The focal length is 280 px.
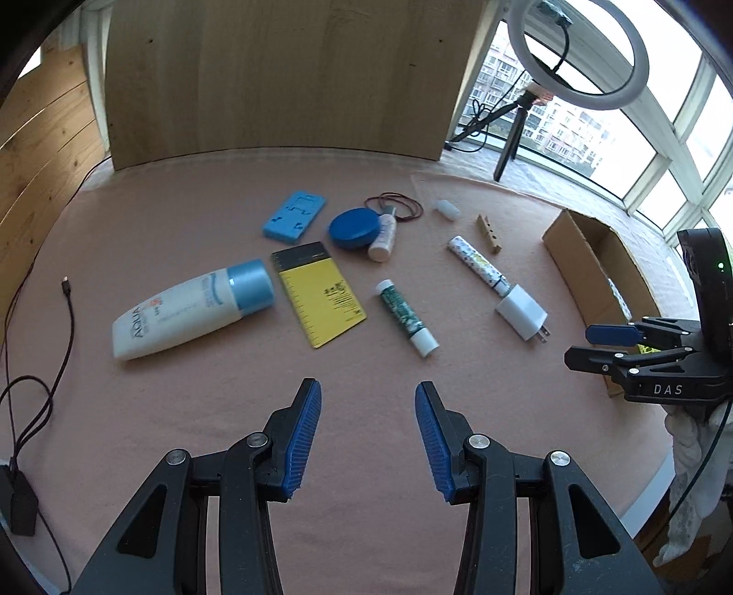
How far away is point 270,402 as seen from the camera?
0.557ft

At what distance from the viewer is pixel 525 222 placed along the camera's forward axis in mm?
357

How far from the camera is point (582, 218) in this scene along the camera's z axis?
0.315 m

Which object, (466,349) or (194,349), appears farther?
(466,349)

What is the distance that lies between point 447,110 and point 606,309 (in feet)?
1.135

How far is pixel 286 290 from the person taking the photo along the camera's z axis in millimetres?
217

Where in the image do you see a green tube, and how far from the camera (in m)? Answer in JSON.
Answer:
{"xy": [406, 318], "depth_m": 0.211}

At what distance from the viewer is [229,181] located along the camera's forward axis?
263 millimetres

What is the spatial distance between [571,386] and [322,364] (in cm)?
23.9

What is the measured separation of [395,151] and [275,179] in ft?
0.622

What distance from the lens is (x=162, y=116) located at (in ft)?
0.715

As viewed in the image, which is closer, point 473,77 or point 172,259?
point 172,259

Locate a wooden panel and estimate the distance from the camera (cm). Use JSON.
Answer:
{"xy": [284, 78], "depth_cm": 24.8}

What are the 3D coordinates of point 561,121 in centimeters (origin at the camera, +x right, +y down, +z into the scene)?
(49.6, -49.1, 48.4)

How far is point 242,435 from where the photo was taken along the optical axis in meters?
0.153

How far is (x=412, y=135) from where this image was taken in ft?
1.165

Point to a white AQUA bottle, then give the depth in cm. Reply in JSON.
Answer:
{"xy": [193, 311], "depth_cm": 16.5}

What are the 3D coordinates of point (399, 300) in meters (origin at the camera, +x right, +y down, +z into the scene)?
(0.023, -0.008, 0.217)

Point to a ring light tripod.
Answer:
[511,137]

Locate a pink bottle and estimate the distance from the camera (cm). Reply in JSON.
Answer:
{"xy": [384, 236], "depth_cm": 24.6}

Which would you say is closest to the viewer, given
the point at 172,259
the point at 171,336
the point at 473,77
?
the point at 171,336

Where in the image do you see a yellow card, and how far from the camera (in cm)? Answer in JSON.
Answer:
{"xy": [323, 298], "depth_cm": 21.8}

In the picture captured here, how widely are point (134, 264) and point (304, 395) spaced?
22.3 centimetres
